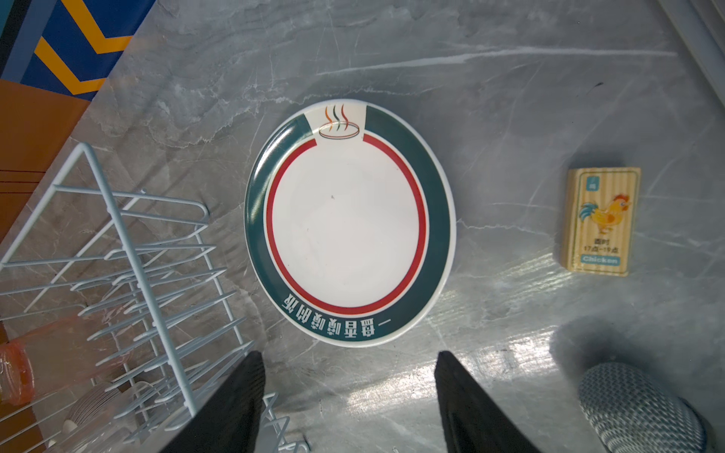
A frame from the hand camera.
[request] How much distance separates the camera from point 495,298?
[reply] 0.189 m.
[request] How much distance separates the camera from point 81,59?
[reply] 0.339 m.
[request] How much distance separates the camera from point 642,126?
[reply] 0.151 m.
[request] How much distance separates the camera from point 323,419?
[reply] 0.261 m.
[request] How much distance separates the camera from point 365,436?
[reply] 0.244 m.
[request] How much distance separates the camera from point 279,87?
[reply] 0.242 m.
